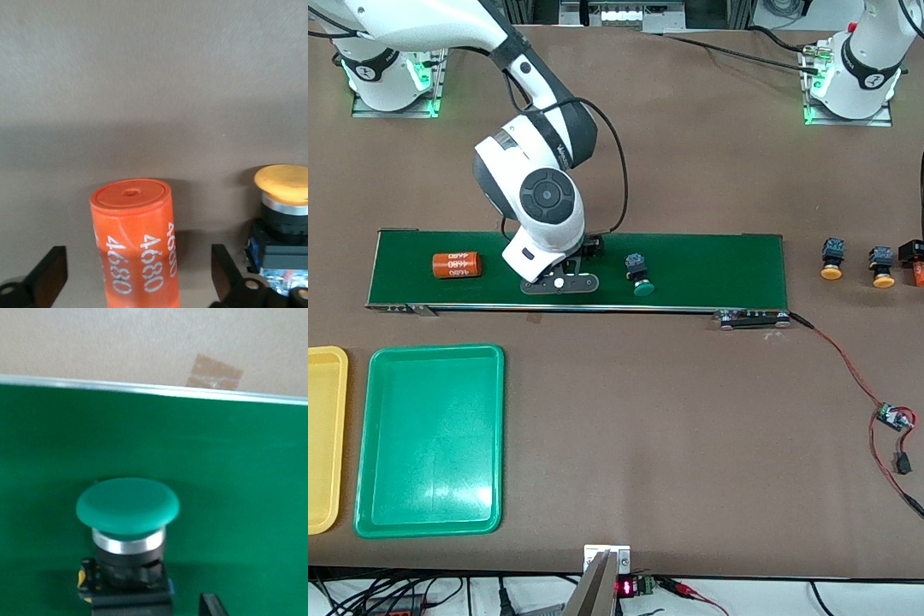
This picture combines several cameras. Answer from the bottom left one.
The green-capped button at pixel x=126, y=573 right of the gripper? Reply YES or NO. YES
Please report the distance between the lens and the green-capped button at pixel x=126, y=573. Answer in cm. Round it. 14 cm
